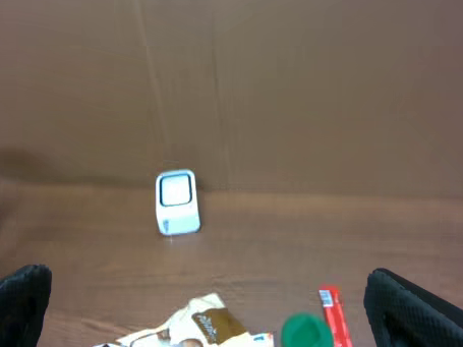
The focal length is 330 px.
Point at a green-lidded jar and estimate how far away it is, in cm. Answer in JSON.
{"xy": [305, 331], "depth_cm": 42.9}
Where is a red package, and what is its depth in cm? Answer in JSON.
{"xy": [330, 295], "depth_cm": 55.8}
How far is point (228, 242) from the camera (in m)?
0.70
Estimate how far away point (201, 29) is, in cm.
62.9
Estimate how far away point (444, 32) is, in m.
0.54
